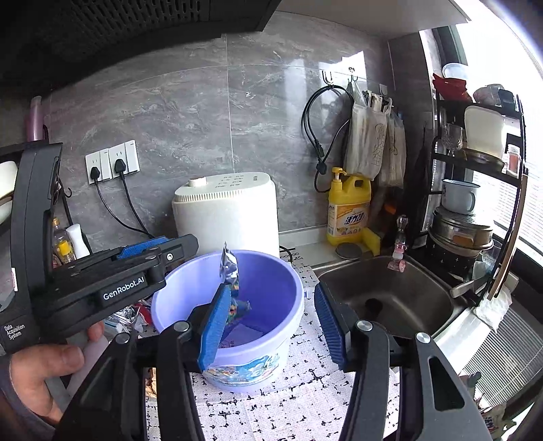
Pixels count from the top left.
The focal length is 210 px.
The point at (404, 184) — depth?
0.583 m

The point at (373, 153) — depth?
0.529 m

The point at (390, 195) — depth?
0.635 m

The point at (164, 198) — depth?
0.514 m

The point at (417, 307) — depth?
0.483 m

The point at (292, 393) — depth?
0.249 m

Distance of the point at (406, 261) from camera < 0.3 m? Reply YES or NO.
NO

